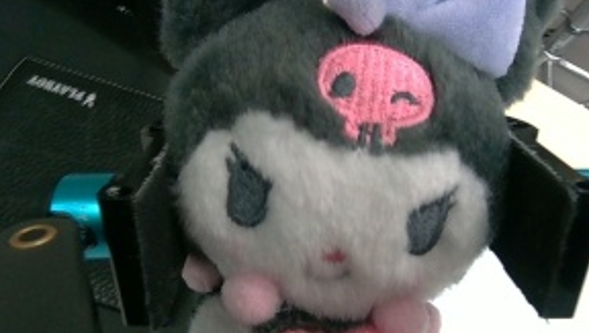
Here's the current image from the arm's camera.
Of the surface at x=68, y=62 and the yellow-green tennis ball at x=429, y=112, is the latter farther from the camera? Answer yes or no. I can't find the yellow-green tennis ball in this picture.
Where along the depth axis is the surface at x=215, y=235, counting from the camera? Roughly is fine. Approximately 9 cm.
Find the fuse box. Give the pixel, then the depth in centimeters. I don't see any fuse box in this image.
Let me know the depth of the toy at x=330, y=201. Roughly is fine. Approximately 8 cm.
